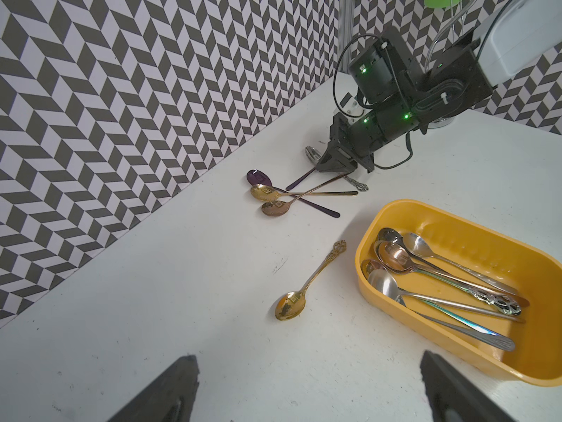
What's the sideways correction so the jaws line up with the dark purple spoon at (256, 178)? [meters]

0.072 to the left

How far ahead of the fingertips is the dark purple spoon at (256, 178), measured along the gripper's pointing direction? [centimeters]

41.8

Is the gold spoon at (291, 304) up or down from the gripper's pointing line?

down

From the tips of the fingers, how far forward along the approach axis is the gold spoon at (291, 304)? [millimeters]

192

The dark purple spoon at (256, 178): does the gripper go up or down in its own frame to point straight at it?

down

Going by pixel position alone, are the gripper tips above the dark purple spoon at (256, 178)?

no

